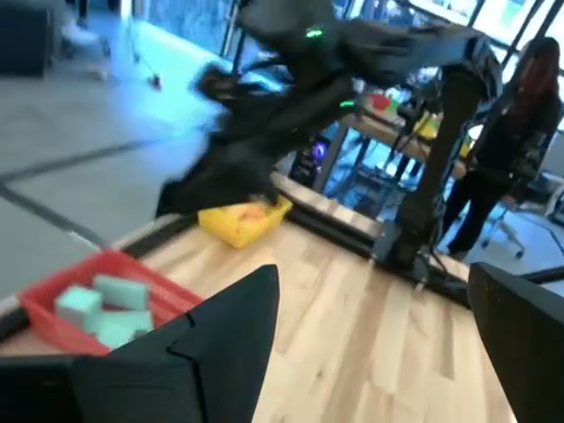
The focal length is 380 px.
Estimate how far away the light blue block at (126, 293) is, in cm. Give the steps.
True size: about 6.2 cm
Edges: (94, 287), (148, 298)
Size in pixels = sqrt((148 - 94)^2 + (298 - 287)^2) = 55 px
Depth = focal length * true size / size in pixels = 380 * 6.2 / 55 = 42.8 cm
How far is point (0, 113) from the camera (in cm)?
238.1
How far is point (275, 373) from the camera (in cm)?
46.5
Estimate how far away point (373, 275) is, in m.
0.742
